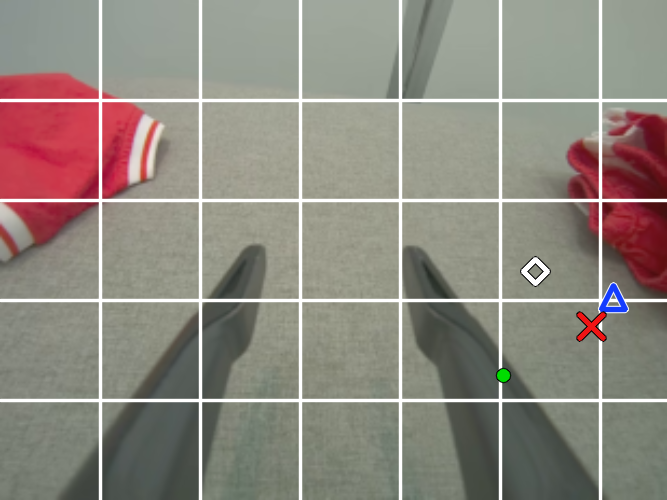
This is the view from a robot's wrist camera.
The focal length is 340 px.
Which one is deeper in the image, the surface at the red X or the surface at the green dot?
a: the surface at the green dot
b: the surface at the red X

b

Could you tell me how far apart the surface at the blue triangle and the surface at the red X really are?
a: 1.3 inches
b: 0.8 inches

a

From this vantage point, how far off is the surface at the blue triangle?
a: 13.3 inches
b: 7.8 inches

b

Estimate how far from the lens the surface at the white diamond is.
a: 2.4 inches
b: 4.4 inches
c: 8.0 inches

c

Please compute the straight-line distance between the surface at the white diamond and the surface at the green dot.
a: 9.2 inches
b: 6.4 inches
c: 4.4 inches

b

